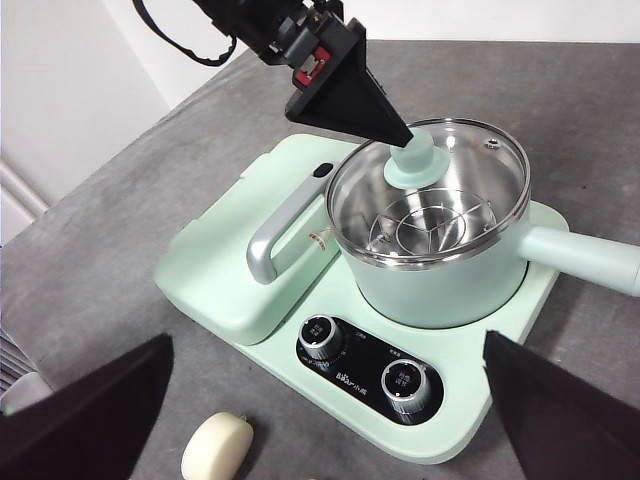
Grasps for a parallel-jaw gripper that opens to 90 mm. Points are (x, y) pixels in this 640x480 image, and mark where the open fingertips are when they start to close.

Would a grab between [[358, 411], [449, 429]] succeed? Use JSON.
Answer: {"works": false, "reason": "slips"}

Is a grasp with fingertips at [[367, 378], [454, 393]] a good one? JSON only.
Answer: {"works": true}

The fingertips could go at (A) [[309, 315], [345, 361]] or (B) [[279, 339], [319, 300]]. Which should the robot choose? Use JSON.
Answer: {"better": "A", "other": "misses"}

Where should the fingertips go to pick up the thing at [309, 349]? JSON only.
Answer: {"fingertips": [[301, 360], [343, 319]]}

